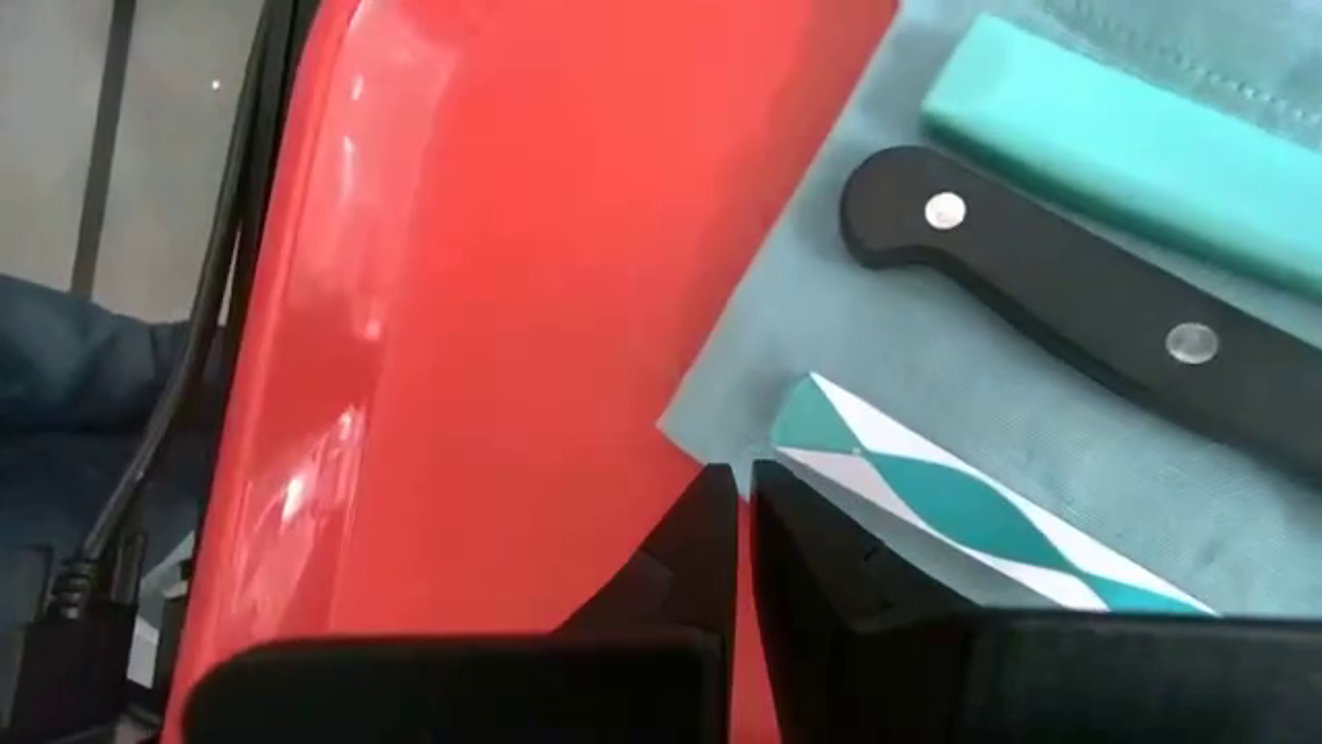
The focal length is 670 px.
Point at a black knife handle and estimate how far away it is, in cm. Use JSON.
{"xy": [1075, 292], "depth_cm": 9.9}
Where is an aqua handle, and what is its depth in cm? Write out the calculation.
Position in the image: (1116, 145)
Endpoints: (1111, 226), (1168, 91)
Apparent size = √((1168 - 1111)² + (226 - 91)²) = 147 px
True size ≈ 2.1 cm
Depth = focal length · true size / apparent size = 670 · 2.1 / 147 = 9.6 cm
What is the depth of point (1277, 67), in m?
0.099
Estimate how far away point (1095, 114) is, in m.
0.101
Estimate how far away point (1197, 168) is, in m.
0.098
